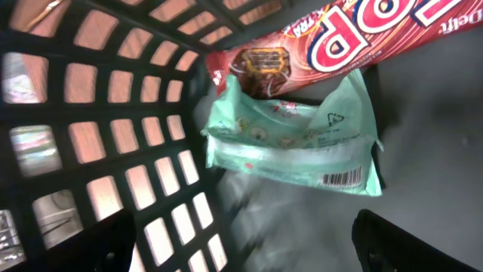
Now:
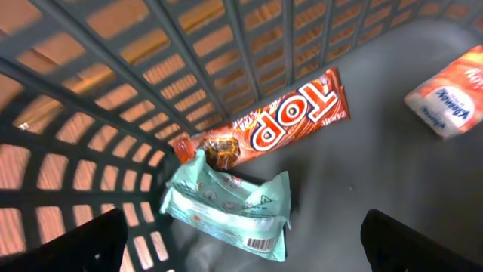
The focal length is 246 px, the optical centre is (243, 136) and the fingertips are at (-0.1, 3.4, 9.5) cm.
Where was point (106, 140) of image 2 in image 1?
[102, 34]
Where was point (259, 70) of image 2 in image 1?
out of view
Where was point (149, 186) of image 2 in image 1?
[180, 96]
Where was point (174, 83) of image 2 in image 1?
out of view
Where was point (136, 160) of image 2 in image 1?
[157, 63]
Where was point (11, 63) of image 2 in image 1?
out of view
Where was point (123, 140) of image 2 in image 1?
[131, 34]
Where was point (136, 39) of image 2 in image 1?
out of view
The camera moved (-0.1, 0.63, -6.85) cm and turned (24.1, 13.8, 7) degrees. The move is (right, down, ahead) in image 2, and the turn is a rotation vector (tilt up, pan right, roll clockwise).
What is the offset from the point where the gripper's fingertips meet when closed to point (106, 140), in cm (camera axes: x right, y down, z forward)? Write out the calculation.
Same point in image 1: (102, 34)
Lens distortion: small
Corrected for the turn = (102, 34) rotated by (-24.1, -13.8, -7) degrees = (17, 158)
Disparity in x = 17 - 106 = -89 px
Pixels from centre = 17 - 243 = -226 px
Depth = (focal length · move right - pixels from centre · move ahead) / disparity = (246 · (-0.1) - (-226) · (-6.85)) / (-89) = (-24.6 - 1548.1) / (-89) = -1572.7 / (-89) = 17.7 cm
Right of the camera = (x - centre x) · depth / focal length = (106 - 243) · 17.7 / 246 = -9.9 cm
Down from the camera = (y - centre y) · depth / focal length = (140 - 136) · 17.7 / 246 = 0.3 cm
Offset = (right, down, depth) - fingertips = (-9.9, 0.3, 17.7) - (-0.1, 3.4, 9.5) = (-9.8, -3.1, 8.2) cm
Between the fingers? no
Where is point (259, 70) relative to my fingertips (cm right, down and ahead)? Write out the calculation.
Same point in image 1: out of view, so can't triangulate
Depth by eye ≈ 20.5 cm
Right of the camera = (x - centre x) · depth / focal length = (259 - 243) · 20.5 / 246 = 1.3 cm
Down from the camera = (y - centre y) · depth / focal length = (70 - 136) · 20.5 / 246 = -5.5 cm
Offset = (right, down, depth) - fingertips = (1.3, -5.5, 20.5) - (-0.1, 3.4, 9.5) = (1.4, -8.9, 11.0) cm
Between the fingers? no
